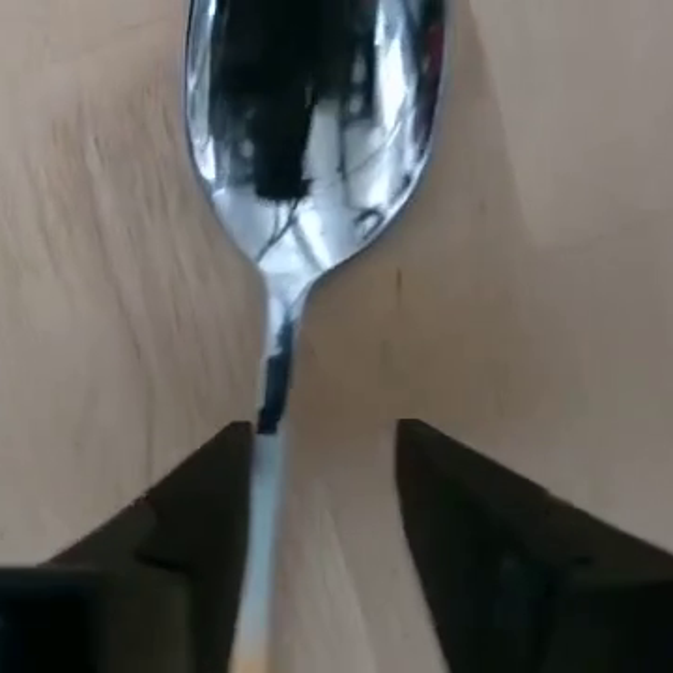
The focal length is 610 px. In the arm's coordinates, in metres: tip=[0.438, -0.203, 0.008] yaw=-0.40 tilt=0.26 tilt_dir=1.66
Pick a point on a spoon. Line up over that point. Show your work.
Spoon: pixel (311, 71)
Spot straight below the gripper: (322, 423)
Offset right in the image ≈ -0.002 m
Offset up in the image ≈ 0.061 m
Image right, in the arm's axes = (cos(yaw), sin(yaw)) = (cos(-0.40), sin(-0.40)) = (0.921, -0.389)
Image up, in the arm's axes = (-sin(yaw), cos(yaw)) = (0.389, 0.921)
Move = offset right × image right + offset up × image up = -0.002 × (0.921, -0.389) + 0.061 × (0.389, 0.921) = (0.022, 0.057) m
Goal = tip + move = (0.438, -0.203) + (0.022, 0.057) = (0.460, -0.146) m
Length of the move = √(0.022² + 0.057²) = 0.061 m
Lined up to begin with (within 0.02 m)? 0.061 ≥ 0.02, so no
